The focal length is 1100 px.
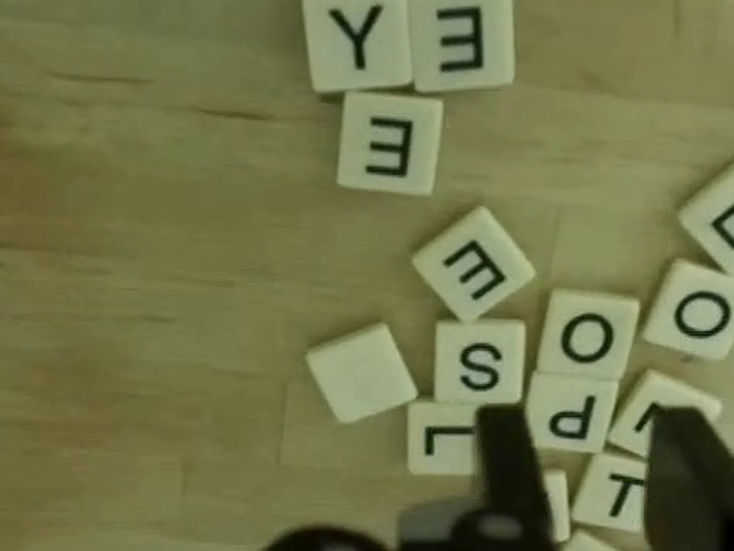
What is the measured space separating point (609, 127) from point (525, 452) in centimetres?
8.8

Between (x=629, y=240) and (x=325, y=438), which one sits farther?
(x=325, y=438)

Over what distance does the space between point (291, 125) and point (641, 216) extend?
0.07 meters

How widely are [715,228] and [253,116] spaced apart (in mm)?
93

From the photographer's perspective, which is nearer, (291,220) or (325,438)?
(291,220)

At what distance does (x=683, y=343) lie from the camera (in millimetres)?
227

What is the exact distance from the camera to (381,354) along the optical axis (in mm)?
232

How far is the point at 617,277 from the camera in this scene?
0.23 metres

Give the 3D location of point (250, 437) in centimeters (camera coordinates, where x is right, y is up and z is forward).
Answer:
(-2.6, -3.6, 24.4)

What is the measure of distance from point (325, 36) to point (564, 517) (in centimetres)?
11.8

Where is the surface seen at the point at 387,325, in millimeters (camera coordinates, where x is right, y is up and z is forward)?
(4, -11, 232)

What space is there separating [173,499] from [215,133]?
0.286 feet

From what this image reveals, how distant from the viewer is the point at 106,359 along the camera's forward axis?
0.24 meters

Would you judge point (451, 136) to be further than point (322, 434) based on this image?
No

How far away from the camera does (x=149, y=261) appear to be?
0.23 metres

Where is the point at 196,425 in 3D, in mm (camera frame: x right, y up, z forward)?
(-38, -33, 243)

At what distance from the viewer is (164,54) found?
21.0 centimetres

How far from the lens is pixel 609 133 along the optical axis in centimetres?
21.5

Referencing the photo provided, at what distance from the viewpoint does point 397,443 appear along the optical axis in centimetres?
24.4

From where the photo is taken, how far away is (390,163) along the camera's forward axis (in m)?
0.21

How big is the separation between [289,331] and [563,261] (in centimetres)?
5.9
